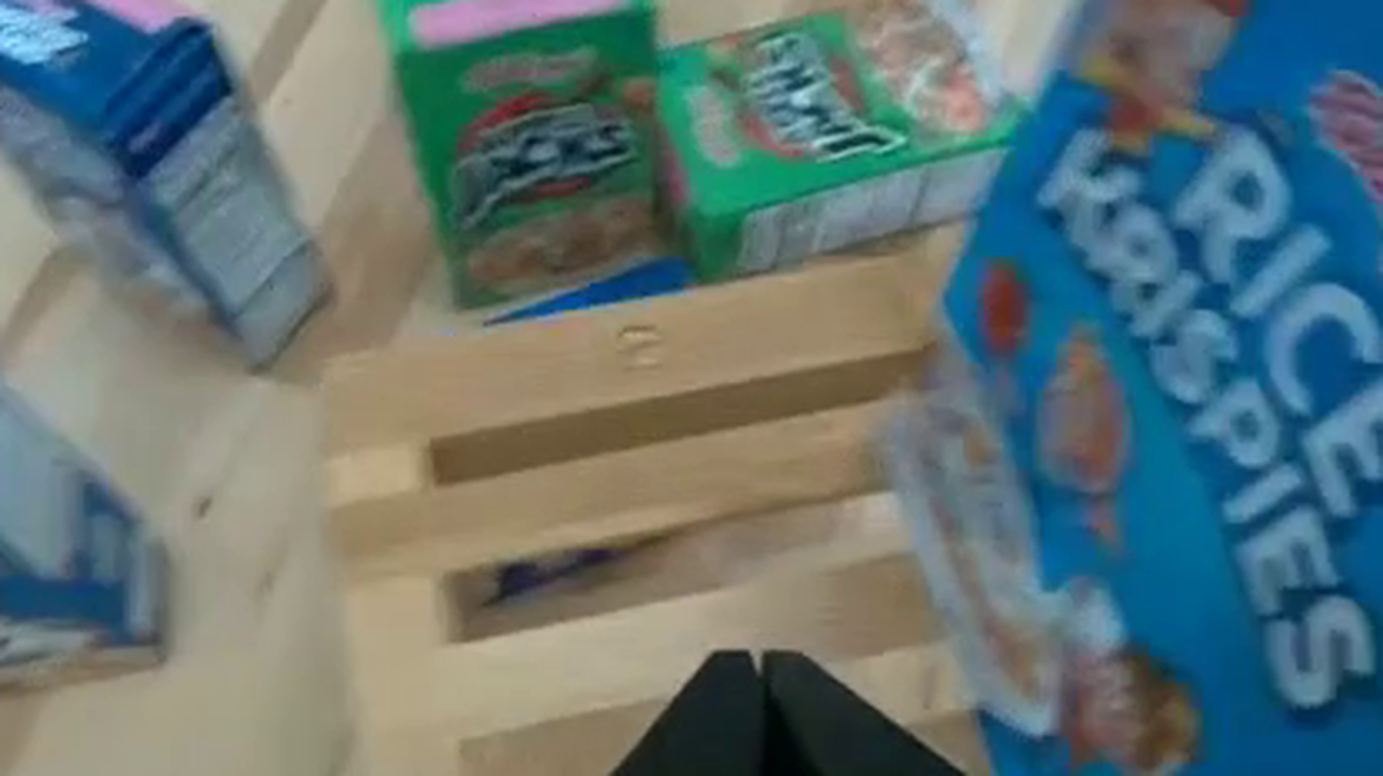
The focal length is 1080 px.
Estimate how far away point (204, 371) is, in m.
0.370
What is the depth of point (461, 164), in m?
0.315
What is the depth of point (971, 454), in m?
0.149
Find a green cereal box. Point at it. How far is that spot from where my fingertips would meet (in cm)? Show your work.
Where the fingertips would meet: pixel (754, 698), depth ≈ 10.9 cm
Green cereal box: pixel (514, 4), depth ≈ 27.6 cm
Forward = object depth - fingertip depth = 27.6 - 10.9 = 16.7 cm
Right of the fingertips ≈ -4.5 cm
Down from the fingertips ≈ -15.0 cm
Straight-line distance = sqrt(forward^2 + right^2 + down^2) = sqrt(16.7^2 + (-4.5)^2 + (-15.0)^2) = 22.9 cm
